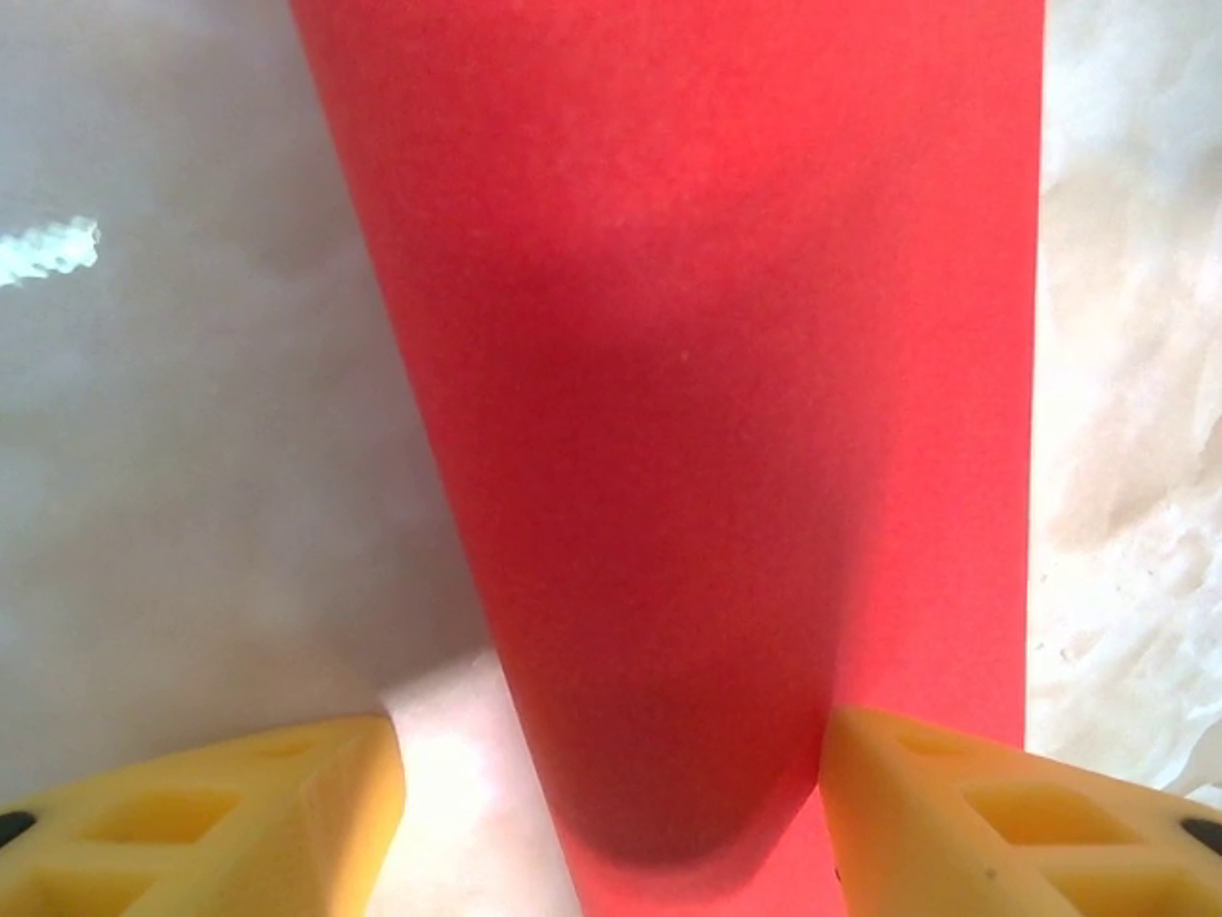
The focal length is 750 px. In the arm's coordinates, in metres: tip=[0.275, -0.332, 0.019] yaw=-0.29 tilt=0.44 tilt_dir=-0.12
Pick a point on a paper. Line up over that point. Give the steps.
Paper: at (764, 287)
Where the gripper would land: (598, 729)
Error right in the image ≈ 0.019 m
Error up in the image ≈ 0.054 m
Image right, in the arm's axes = (cos(yaw), sin(yaw)) = (cos(-0.29), sin(-0.29)) = (0.958, -0.286)
Image up, in the arm's axes = (-sin(yaw), cos(yaw)) = (0.286, 0.958)
Move = error right × image right + error up × image up = 0.019 × (0.958, -0.286) + 0.054 × (0.286, 0.958) = (0.034, 0.046) m
Target = tip + move = (0.275, -0.332) + (0.034, 0.046) = (0.309, -0.286) m
Length of the move = √(0.034² + 0.046²) = 0.057 m
Lined up before the move (within 0.02 m)? 0.057 ≥ 0.02, so no
